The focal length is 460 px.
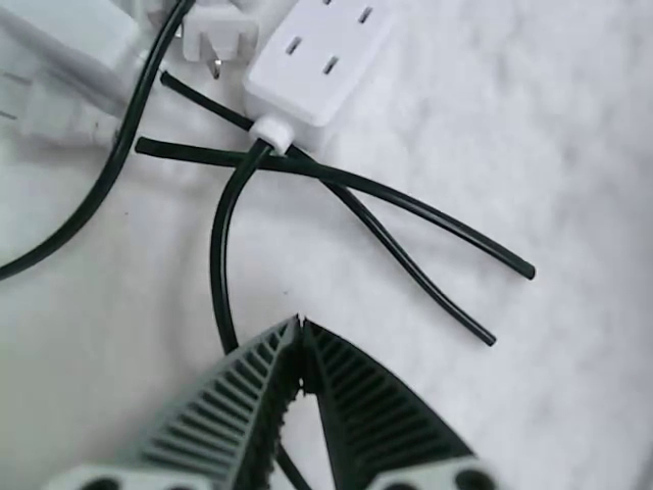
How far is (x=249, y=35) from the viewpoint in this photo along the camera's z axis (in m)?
0.147

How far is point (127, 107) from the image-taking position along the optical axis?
0.146 metres

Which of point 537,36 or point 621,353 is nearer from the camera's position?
point 621,353

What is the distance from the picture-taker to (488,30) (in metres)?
0.159

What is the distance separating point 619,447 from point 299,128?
5.12 inches

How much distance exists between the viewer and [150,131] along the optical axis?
0.509ft

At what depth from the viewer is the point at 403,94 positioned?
0.509 feet

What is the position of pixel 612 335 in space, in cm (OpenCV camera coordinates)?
(8.6, 2.7, 13.9)

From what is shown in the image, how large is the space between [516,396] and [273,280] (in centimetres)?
8.0

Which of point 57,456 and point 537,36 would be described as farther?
point 537,36

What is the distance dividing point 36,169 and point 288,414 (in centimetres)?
11.5

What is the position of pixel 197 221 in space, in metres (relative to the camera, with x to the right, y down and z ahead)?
(-0.042, -0.008, 0.149)

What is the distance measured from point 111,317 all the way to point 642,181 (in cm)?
17.3

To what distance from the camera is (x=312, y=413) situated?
13.7cm

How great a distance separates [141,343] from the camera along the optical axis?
142 millimetres

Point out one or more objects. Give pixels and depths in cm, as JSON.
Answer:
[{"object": "white two-prong plug", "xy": [218, 42], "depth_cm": 14.6}, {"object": "white outlet socket", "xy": [317, 50], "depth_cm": 13.1}]

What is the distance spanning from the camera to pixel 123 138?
143 mm
